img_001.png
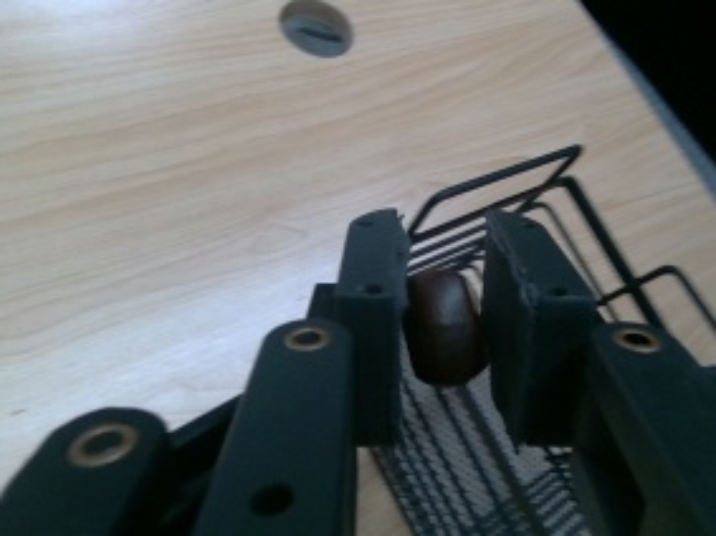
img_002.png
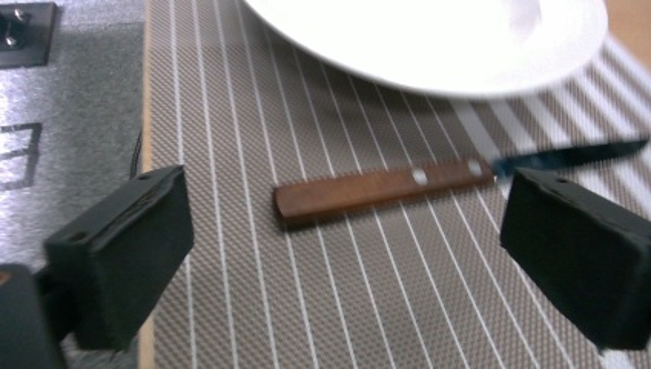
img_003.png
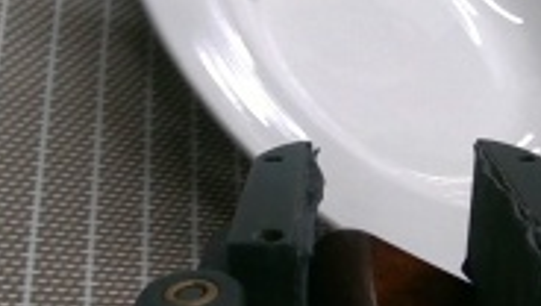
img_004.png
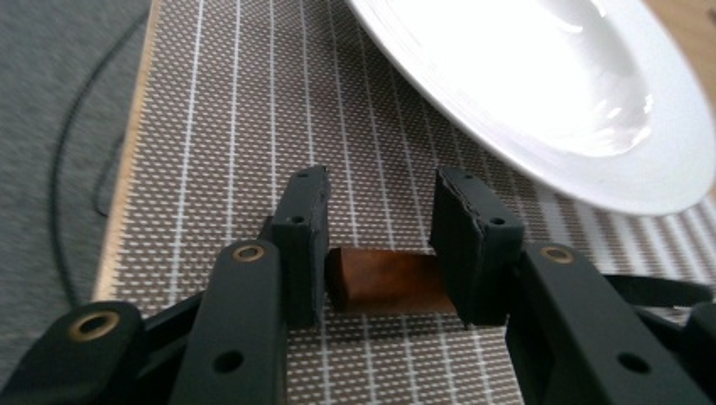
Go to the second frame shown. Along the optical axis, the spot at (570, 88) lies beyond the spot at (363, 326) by 8 cm.
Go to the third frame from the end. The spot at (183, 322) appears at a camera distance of 11 cm.
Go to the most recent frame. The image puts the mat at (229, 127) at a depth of 12 cm.
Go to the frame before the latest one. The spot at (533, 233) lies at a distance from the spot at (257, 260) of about 4 cm.
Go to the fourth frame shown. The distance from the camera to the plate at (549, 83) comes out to 19 cm.
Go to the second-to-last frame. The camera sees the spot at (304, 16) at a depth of 22 cm.
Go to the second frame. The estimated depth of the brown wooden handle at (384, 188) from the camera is 14 cm.
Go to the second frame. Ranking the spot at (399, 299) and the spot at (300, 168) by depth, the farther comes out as the spot at (300, 168).
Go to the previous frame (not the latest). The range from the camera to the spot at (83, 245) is 16 cm.
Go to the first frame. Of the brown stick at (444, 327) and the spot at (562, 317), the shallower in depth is the spot at (562, 317).
